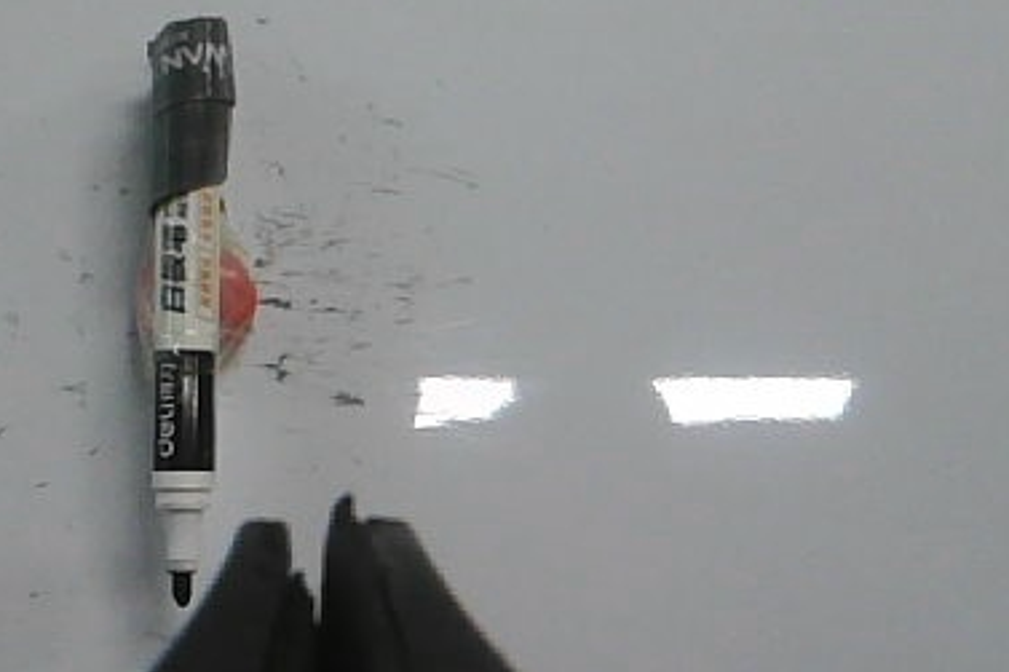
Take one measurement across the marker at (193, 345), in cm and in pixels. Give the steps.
Real span: about 13.0 cm
Opposite edges: (190, 20), (196, 568)
Span in the image = sqrt((196 - 190)^2 + (568 - 20)^2) = 548 px
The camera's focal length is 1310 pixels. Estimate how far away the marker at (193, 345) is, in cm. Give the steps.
Distance = focal length * real span / span in the image = 1310 * 13.0 / 548 = 31.1 cm
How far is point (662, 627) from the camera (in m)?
0.33
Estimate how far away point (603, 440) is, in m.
0.33
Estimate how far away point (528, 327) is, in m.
0.33
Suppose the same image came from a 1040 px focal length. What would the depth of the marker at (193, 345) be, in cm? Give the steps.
Distance = focal length * real span / span in the image = 1040 * 13.0 / 548 = 24.7 cm
